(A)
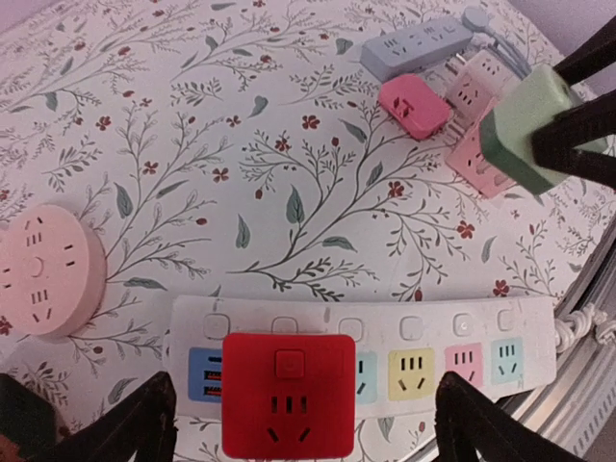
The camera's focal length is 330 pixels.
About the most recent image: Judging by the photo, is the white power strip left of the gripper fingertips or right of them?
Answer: right
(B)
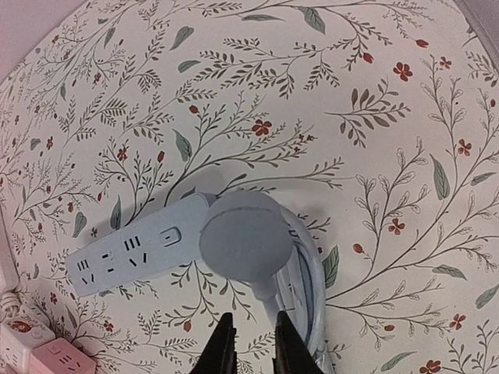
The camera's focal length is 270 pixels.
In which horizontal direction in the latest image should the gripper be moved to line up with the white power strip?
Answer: left
